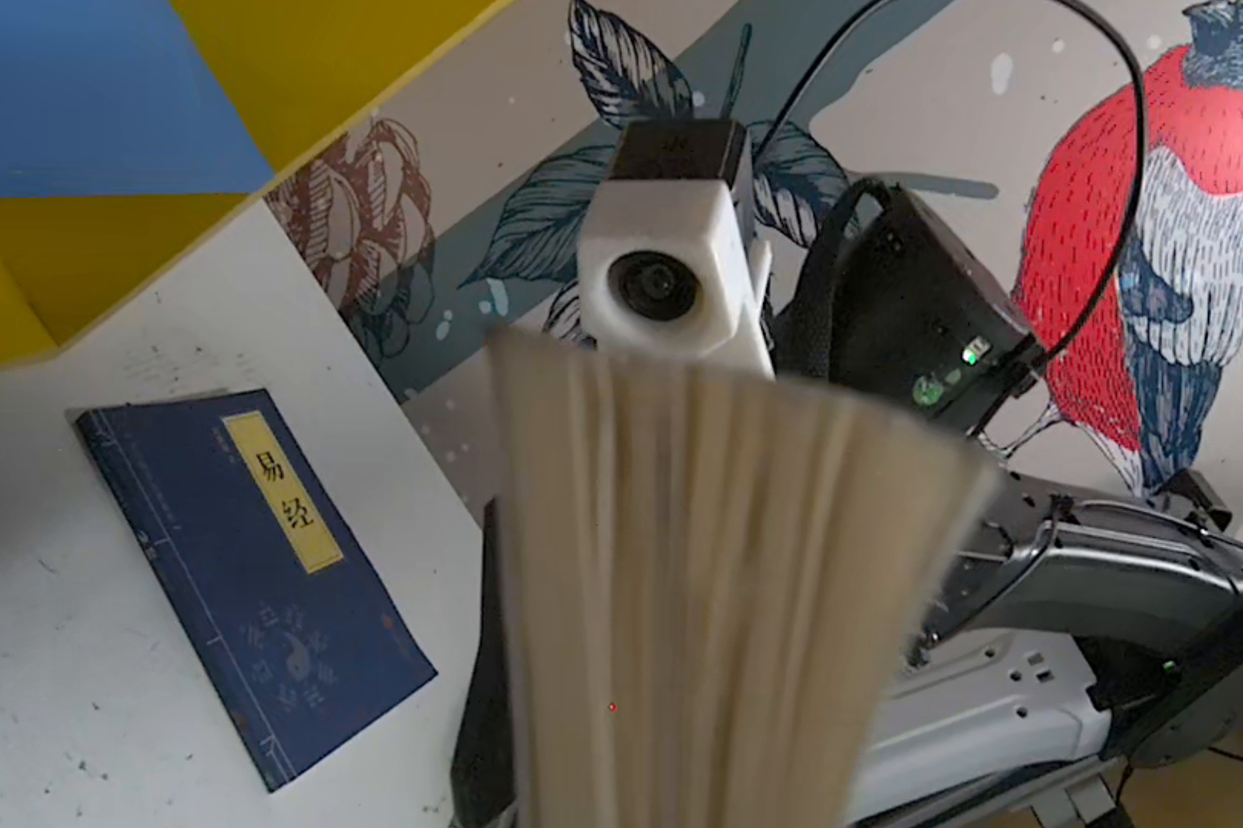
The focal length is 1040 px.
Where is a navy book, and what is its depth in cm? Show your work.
Position in the image: (316, 661)
Endpoints: (177, 401), (353, 733)
Span in the image = sqrt((353 - 177)^2 + (733 - 401)^2) = 376 px
Physical span: about 18.1 cm
Depth = focal length * physical span / span in the image = 1040 * 18.1 / 376 = 50.1 cm
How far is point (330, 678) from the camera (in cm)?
52.7
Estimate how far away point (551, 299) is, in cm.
81.3
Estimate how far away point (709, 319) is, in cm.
23.5
